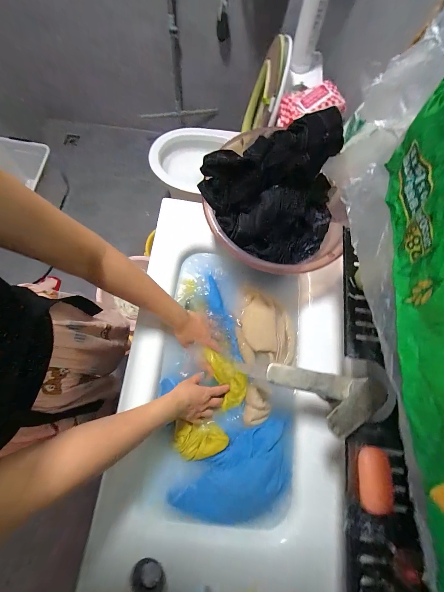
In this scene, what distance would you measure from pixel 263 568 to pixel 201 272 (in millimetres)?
597

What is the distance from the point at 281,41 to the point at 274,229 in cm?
70.1

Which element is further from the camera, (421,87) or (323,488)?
(323,488)

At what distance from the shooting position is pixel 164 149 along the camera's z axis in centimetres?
118.8

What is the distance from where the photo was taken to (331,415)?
352 mm

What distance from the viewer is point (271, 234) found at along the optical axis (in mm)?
536

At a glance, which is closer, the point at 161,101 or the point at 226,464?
the point at 226,464

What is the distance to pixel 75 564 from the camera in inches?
16.96

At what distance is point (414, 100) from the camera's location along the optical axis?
0.276m

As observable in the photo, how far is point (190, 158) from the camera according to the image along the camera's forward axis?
1.221 metres

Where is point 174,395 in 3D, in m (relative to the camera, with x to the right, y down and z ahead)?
(-0.092, 0.194, 0.483)

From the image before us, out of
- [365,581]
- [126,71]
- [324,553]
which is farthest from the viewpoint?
[126,71]

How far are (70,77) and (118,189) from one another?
65.7 cm

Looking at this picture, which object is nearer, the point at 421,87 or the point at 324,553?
the point at 421,87

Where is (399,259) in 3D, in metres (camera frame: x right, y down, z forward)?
(0.190, -0.039, 0.265)

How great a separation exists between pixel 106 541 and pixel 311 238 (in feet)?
2.418

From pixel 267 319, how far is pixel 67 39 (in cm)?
178.3

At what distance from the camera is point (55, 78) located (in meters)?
1.439

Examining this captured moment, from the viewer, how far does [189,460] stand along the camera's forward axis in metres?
0.536

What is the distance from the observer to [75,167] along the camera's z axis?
161.3 cm

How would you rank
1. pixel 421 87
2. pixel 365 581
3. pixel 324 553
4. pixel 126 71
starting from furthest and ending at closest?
pixel 126 71 > pixel 324 553 > pixel 365 581 > pixel 421 87

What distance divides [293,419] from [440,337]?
1.354 feet

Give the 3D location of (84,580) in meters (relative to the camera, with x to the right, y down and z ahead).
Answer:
(-0.229, 0.474, 0.413)
